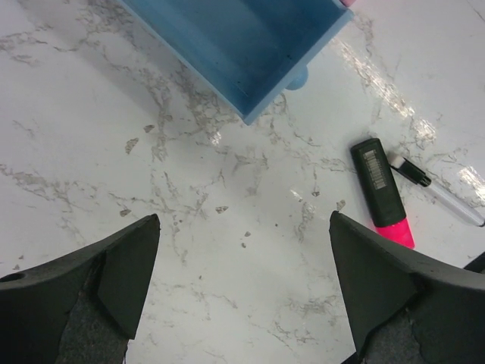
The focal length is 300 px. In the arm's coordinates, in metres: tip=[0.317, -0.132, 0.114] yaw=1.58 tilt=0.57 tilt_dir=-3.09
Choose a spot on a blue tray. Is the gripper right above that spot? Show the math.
Blue tray: pixel (250, 47)
Where the gripper would land: (248, 168)
Offset right in the image ~ 0.002 m
Offset up in the image ~ 0.092 m
Image right, in the arm's axes = (cos(yaw), sin(yaw)) = (cos(1.58), sin(1.58)) = (-0.009, 1.000)
Image up, in the arm's axes = (-sin(yaw), cos(yaw)) = (-1.000, -0.009)
Move = offset right * image right + offset up * image up = 0.002 * (-0.009, 1.000) + 0.092 * (-1.000, -0.009) = (-0.092, 0.001) m
Goal = tip + move = (0.317, -0.132) + (-0.092, 0.001) = (0.225, -0.131) m
Distance to move = sqrt((-0.092)**2 + 0.001**2) = 0.092 m
Lined up (within 0.02 m)? 0.092 >= 0.02, so no
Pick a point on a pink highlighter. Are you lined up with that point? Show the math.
Pink highlighter: pixel (374, 174)
Where the gripper would land: (248, 168)
Offset right in the image ~ 0.101 m
Offset up in the image ~ -0.002 m
Image right, in the arm's axes = (cos(yaw), sin(yaw)) = (cos(1.58), sin(1.58)) = (-0.009, 1.000)
Image up, in the arm's axes = (-sin(yaw), cos(yaw)) = (-1.000, -0.009)
Move = offset right * image right + offset up * image up = 0.101 * (-0.009, 1.000) + (-0.002) * (-1.000, -0.009) = (0.001, 0.101) m
Goal = tip + move = (0.317, -0.132) + (0.001, 0.101) = (0.318, -0.031) m
Distance to move = sqrt(0.001**2 + 0.101**2) = 0.101 m
Lined up (within 0.02 m)? 0.101 >= 0.02, so no
